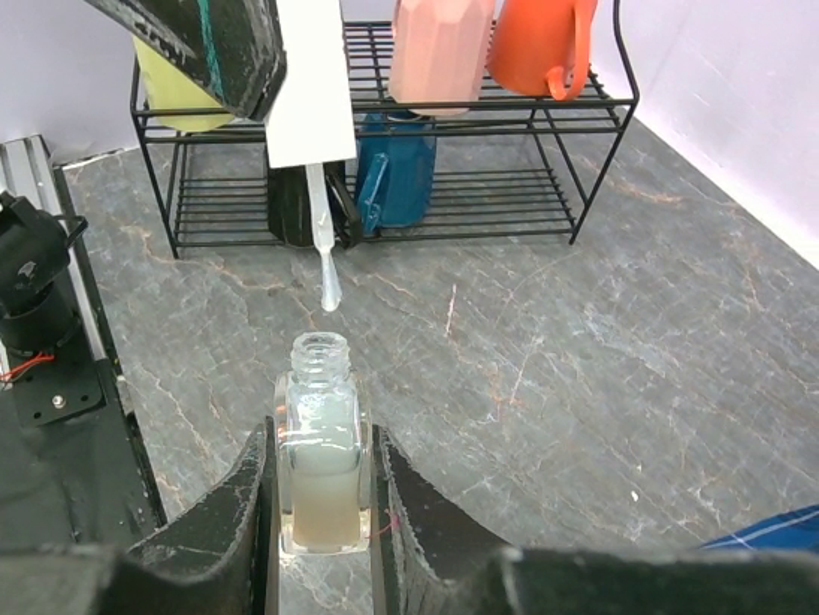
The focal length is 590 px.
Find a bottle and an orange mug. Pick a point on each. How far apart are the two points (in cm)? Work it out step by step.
Bottle: pixel (322, 437), depth ≈ 12.0 cm
Orange mug: pixel (541, 36), depth ≈ 49.3 cm
Difference across the image ≈ 34.0 cm
Depth difference = 49.3 − 12.0 = 37.3 cm
Total distance = √(difference across the image² + depth difference²) = √(34.0² + 37.3²) = 50.5 cm
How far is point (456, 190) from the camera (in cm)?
67.0
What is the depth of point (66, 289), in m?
0.57
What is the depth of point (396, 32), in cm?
48.7
